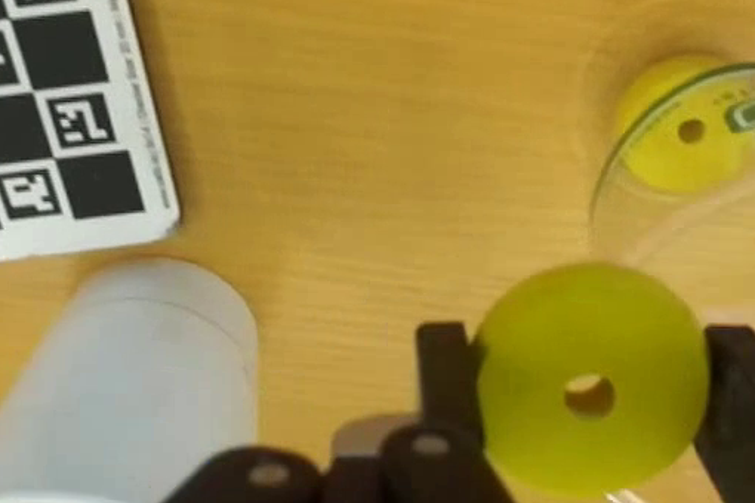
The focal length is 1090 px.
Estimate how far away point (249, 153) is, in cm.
30.0
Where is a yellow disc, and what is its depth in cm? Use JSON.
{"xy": [586, 320], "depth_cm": 15.8}
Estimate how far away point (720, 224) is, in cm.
31.4
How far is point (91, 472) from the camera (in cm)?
23.2
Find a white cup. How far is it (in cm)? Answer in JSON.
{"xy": [138, 389], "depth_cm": 26.4}
